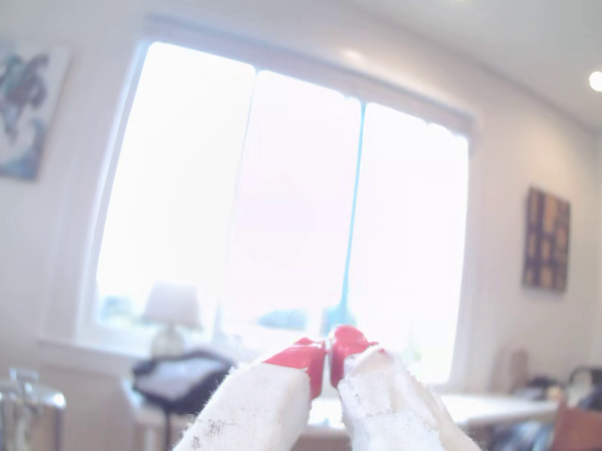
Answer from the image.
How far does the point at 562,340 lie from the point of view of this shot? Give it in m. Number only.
1.878

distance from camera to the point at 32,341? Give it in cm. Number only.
110.1

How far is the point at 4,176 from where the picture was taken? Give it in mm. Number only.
1128

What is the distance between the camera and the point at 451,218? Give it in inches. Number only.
69.1

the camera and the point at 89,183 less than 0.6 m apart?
No

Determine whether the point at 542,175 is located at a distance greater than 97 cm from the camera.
Yes

